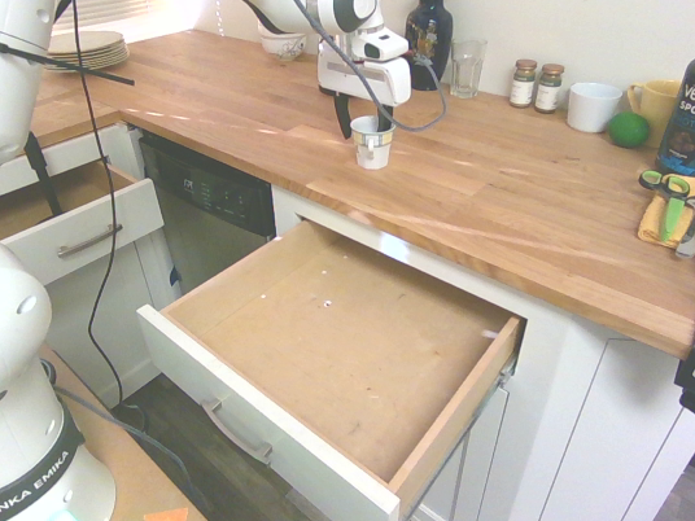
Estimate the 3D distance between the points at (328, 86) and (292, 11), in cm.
21.8
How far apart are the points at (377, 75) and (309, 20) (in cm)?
16.3
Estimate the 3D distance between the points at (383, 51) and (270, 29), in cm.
18.2
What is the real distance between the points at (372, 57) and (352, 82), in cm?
8.9
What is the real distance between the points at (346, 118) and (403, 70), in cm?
17.5
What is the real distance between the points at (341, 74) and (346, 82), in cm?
1.7
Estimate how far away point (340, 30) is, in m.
0.750
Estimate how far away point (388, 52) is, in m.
0.809
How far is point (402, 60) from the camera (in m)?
0.838
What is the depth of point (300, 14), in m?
0.751
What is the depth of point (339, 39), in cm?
84.7
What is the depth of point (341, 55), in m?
0.859
